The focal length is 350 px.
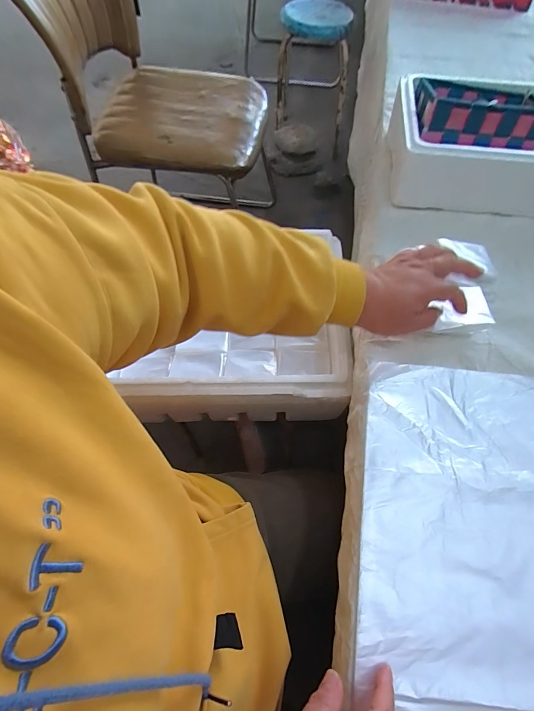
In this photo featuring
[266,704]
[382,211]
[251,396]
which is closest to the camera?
[266,704]

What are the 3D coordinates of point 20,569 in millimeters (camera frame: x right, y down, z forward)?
(-104, 94, 140)

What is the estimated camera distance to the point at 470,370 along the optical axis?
1.355 ft

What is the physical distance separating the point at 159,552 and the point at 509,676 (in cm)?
32.8

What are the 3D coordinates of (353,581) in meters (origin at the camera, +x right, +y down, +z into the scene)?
(0.088, 0.228, 0.299)

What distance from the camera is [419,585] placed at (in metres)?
0.292

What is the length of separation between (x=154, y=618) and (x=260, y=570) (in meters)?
0.172

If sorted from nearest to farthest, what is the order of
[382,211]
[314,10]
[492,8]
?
[382,211] < [492,8] < [314,10]

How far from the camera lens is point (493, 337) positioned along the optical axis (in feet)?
1.441

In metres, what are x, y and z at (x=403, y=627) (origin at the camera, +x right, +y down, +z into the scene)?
(0.130, 0.259, 0.273)

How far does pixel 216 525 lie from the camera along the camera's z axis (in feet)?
1.118

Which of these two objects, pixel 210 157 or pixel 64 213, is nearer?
pixel 64 213

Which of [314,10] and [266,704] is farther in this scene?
[314,10]

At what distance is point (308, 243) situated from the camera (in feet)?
1.183

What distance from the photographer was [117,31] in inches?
43.39

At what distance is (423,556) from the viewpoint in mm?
306

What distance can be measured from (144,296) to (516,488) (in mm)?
405

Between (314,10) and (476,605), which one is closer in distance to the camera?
(476,605)

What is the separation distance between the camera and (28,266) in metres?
0.198

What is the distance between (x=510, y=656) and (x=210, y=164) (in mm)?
1136

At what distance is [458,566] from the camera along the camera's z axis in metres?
0.298

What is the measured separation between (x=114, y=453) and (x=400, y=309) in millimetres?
313
